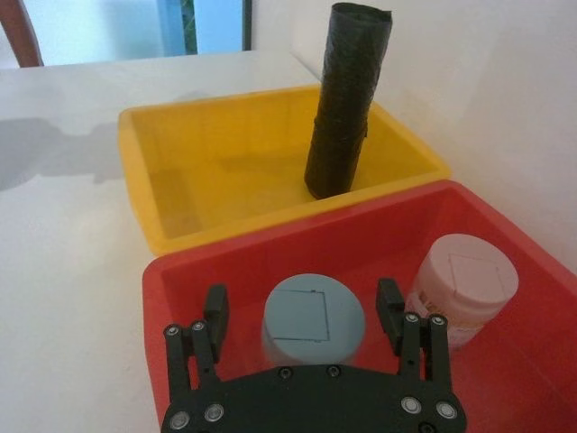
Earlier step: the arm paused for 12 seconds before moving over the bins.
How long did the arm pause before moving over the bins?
12 seconds
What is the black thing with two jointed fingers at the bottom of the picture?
A robotic gripper
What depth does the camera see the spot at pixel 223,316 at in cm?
16.0 cm
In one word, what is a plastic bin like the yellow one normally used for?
Storage
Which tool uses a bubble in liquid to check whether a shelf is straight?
A spirit level
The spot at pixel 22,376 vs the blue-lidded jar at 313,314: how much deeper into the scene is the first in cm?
5.2 cm
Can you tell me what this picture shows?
A black robotic gripper is poised over a red bin holding two lidded containers, with a yellow bin behind it holding a tall black cylinder.
